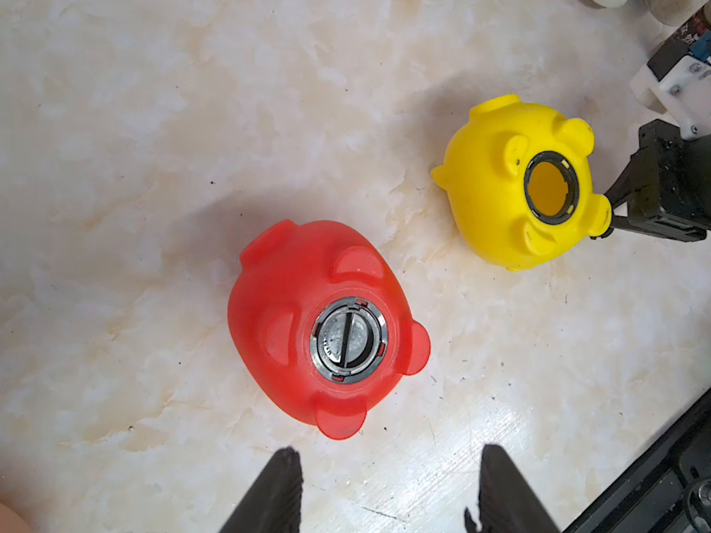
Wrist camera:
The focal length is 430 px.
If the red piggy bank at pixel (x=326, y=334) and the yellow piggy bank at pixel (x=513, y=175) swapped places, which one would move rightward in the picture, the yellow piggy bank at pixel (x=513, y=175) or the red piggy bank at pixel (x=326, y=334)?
the red piggy bank
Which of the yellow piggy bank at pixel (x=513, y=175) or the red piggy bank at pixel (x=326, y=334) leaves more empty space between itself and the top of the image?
the red piggy bank
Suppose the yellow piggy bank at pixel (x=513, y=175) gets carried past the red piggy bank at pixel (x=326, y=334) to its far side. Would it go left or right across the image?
left
